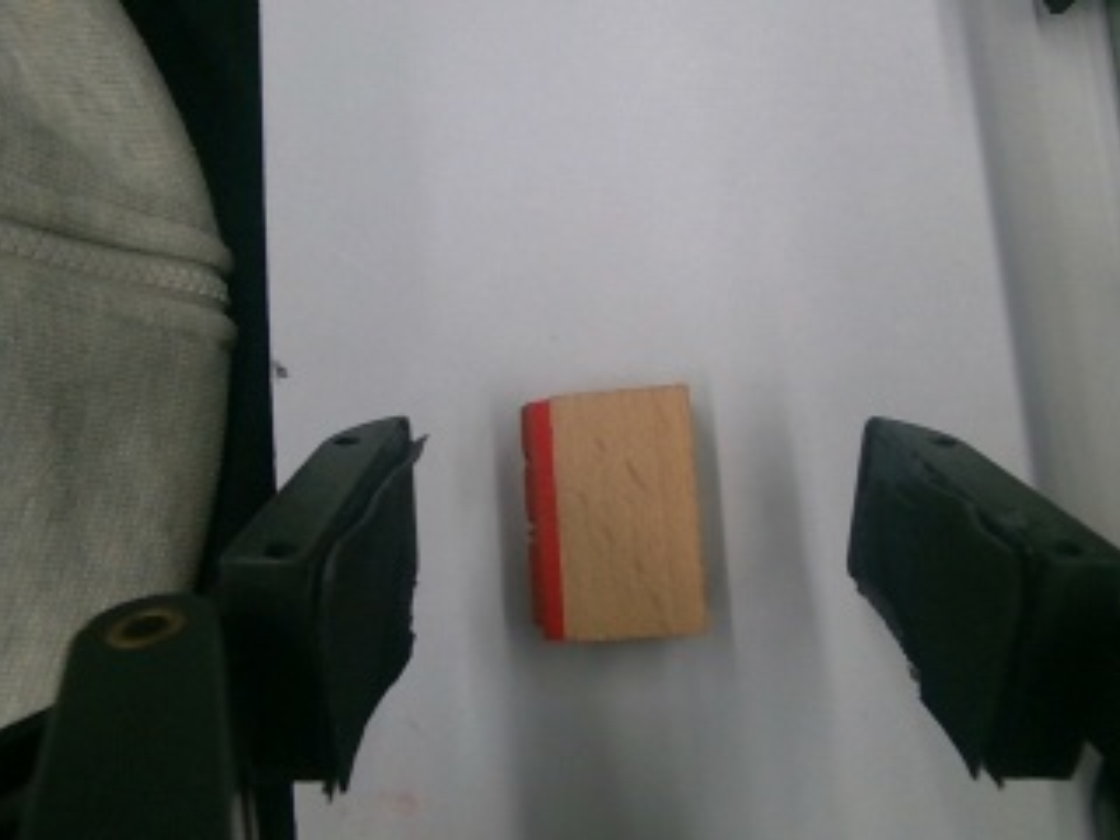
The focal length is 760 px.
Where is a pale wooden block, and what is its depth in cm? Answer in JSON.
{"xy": [621, 512], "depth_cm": 10.9}
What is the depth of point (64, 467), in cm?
15.6
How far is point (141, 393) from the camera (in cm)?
17.1
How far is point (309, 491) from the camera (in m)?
0.077
